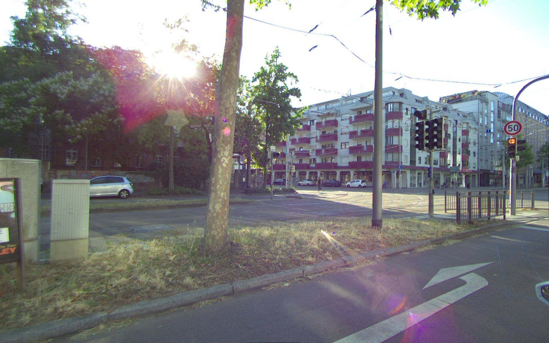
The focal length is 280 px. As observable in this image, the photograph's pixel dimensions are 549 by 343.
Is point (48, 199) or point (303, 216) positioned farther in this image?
point (303, 216)

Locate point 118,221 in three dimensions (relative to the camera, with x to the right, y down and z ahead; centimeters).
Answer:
(-519, 151, 922)

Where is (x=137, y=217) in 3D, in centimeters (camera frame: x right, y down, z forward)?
(-493, 151, 997)

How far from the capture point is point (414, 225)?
23.9 ft

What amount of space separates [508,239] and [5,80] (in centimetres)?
2765

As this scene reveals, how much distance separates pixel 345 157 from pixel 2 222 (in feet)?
183

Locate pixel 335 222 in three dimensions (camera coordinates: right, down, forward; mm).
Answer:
(1643, 1307, 7864)

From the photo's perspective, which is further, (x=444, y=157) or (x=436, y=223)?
(x=444, y=157)

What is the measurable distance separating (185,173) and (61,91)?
11.2m

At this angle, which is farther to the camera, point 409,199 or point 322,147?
point 322,147

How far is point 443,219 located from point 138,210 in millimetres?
11607

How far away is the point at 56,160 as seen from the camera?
3649 cm

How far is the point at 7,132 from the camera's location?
20876 millimetres

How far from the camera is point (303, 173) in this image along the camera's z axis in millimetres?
68912

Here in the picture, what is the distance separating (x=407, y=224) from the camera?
24.8 feet

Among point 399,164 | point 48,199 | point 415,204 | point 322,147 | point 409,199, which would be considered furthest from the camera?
point 322,147

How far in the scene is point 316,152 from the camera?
59208mm

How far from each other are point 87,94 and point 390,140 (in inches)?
1720

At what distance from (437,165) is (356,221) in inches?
2240

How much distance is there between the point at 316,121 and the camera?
59.2 m

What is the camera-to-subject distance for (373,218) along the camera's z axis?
7142 mm

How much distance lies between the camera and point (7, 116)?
21.0 meters

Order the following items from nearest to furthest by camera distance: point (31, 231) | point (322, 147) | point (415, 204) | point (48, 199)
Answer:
point (48, 199)
point (31, 231)
point (415, 204)
point (322, 147)
